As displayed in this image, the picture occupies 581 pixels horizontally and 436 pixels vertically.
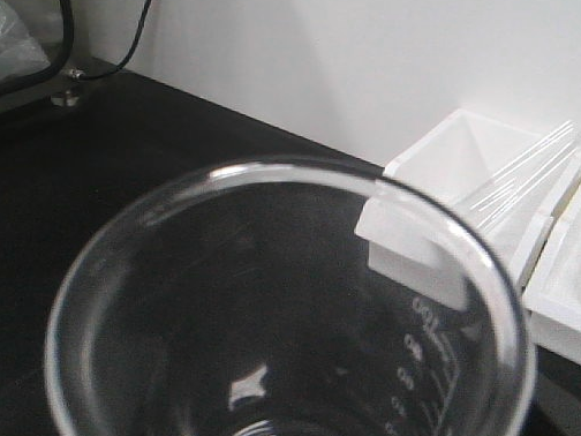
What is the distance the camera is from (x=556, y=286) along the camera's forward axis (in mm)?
526

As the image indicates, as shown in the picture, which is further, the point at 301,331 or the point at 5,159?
the point at 5,159

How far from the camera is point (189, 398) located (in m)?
0.114

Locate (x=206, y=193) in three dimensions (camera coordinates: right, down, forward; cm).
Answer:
(-1.6, -0.5, 10.6)

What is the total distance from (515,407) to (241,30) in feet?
2.715

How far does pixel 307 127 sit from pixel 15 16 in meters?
0.426

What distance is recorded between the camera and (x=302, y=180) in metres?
0.108

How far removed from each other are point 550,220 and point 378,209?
498 millimetres

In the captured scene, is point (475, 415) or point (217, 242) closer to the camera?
point (475, 415)

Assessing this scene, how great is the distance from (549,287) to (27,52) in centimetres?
73.5

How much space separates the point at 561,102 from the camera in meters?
0.633

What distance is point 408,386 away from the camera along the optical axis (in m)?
0.112

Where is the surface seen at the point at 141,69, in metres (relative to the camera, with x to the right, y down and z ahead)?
(-0.262, -0.260, 1.008)

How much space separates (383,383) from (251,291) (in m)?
0.033

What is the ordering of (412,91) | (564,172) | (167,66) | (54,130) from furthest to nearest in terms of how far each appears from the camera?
(167,66), (54,130), (412,91), (564,172)

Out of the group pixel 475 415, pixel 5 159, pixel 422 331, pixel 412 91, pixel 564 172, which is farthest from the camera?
pixel 5 159

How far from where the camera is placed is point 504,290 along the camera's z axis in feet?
0.308

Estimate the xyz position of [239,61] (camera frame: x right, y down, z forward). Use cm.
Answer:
(-7.8, -23.8, 87.2)

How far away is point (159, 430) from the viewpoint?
0.349ft

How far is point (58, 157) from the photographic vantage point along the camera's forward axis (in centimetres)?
80.8

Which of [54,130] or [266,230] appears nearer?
[266,230]

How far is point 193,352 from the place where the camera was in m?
0.114

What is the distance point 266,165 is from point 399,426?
0.058 m
